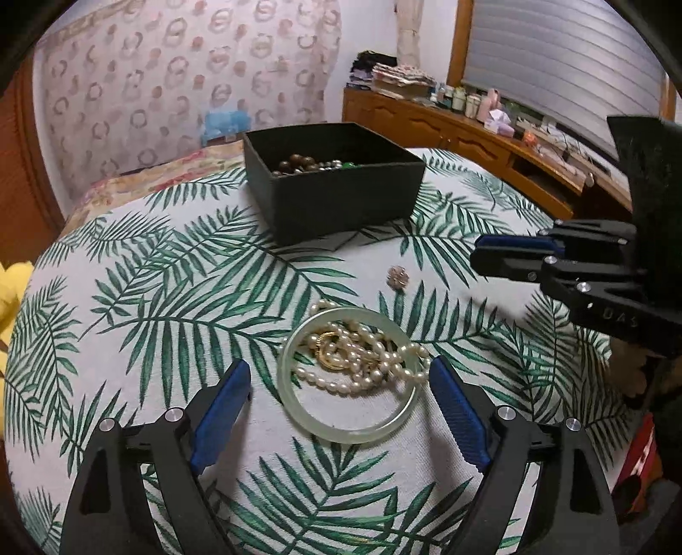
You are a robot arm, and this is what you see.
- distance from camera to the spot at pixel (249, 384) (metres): 0.114
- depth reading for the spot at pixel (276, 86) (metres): 1.462
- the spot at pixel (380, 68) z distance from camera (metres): 1.280
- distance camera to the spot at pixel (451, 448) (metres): 0.107
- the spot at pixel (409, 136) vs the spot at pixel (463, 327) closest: spot at pixel (463, 327)
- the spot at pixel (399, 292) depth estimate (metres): 0.171
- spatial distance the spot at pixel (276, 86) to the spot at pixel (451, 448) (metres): 2.155
